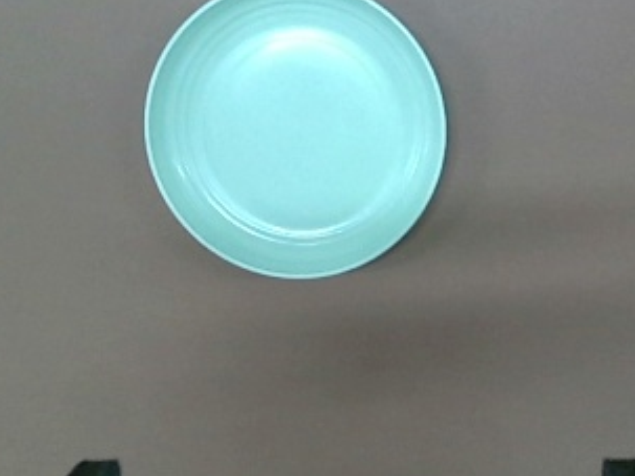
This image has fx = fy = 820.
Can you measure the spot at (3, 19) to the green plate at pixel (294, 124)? 8.3 inches.
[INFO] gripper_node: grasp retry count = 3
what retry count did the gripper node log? 3 retries
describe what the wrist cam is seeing A round mint-green plate sits on a plain grey-brown surface, with two dark gripper tips showing at the bottom edge.
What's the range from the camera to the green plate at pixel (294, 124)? 21.6 inches.
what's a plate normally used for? It's used for serving or holding food.
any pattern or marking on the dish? It has faint concentric rings around its flat center.
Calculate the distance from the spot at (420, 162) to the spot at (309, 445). 8.9 inches.
